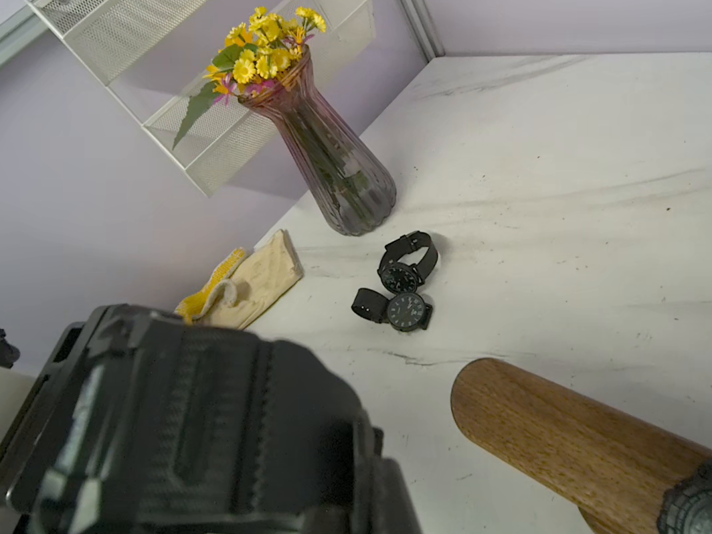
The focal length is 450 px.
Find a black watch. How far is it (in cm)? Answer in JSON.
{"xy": [405, 278], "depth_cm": 46.8}
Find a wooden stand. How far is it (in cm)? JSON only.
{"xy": [597, 454], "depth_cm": 22.2}
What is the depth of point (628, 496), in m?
0.208
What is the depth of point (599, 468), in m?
0.219
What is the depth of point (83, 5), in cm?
53.7
